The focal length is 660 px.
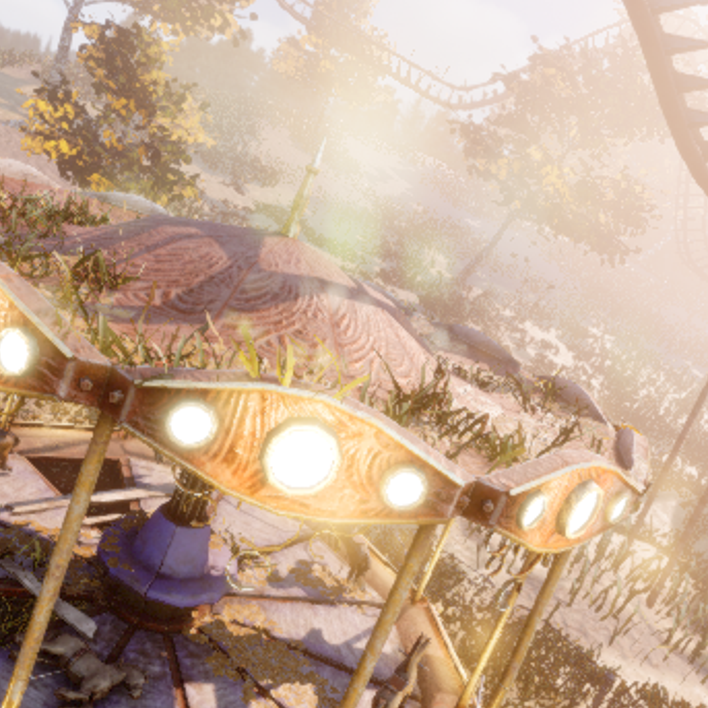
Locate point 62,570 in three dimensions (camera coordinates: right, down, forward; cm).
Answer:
(-159, 117, 357)

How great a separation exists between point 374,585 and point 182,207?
2646 centimetres

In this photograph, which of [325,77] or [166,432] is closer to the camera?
[166,432]

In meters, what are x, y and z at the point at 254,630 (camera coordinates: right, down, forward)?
(-1.17, 3.20, 7.75)

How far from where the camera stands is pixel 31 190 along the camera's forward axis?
8.04m

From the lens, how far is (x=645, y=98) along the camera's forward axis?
98.2 feet

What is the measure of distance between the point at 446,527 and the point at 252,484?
642 cm

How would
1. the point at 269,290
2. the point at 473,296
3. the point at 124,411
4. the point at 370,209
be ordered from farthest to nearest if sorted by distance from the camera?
the point at 370,209 → the point at 473,296 → the point at 269,290 → the point at 124,411

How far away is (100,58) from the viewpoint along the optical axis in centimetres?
1907

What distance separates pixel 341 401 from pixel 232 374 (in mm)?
557

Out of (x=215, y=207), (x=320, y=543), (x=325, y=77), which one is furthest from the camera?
(x=325, y=77)

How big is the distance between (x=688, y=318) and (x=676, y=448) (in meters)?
52.7

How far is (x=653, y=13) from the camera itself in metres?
12.2

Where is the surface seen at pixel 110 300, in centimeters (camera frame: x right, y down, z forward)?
(-179, -40, 475)

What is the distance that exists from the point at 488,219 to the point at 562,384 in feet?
190

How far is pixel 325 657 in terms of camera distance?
775 cm

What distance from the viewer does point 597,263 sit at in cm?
6734

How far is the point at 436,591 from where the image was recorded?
42.5 ft

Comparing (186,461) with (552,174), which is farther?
(552,174)

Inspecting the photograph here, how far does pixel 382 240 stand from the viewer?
43065mm

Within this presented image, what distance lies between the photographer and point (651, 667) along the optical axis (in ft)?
45.0

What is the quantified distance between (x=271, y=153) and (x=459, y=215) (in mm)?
18667

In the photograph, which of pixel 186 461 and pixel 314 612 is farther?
pixel 314 612
